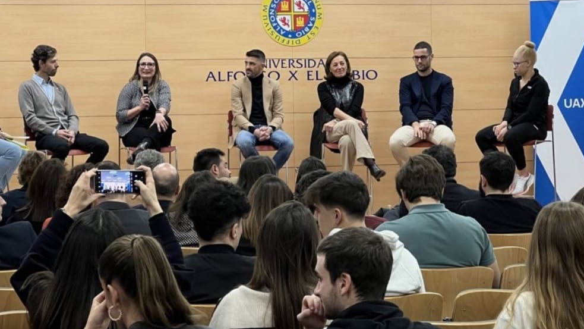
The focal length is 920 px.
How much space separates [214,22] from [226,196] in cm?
627

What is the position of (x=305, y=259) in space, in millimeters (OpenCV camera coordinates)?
(43, 315, 3062)

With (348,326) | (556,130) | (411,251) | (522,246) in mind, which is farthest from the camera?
(556,130)

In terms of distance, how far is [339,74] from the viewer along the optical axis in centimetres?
887

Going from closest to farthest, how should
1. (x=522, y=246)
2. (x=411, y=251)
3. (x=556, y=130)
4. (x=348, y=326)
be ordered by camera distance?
(x=348, y=326), (x=411, y=251), (x=522, y=246), (x=556, y=130)

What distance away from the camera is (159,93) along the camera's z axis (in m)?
8.64

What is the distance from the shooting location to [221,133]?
378 inches

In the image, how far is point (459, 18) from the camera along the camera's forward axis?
9.94 m

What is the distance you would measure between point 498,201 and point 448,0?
16.8 feet

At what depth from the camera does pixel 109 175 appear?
11.6 ft

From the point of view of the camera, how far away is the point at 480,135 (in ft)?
28.6

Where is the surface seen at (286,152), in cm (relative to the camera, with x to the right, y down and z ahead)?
(-5, -12, 867)

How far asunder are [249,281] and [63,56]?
6.62 metres

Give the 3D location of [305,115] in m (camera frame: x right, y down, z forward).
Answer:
(0.14, -0.52, 9.71)

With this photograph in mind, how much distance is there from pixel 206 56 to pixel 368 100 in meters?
1.78

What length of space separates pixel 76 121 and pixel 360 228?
6329mm

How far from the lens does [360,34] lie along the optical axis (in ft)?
32.0

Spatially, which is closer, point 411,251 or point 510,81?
point 411,251

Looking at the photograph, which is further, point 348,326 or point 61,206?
point 61,206

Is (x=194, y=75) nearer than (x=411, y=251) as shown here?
No

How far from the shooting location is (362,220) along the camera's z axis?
384 centimetres

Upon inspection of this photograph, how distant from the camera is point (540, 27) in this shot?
31.6 feet

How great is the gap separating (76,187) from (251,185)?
2233 mm
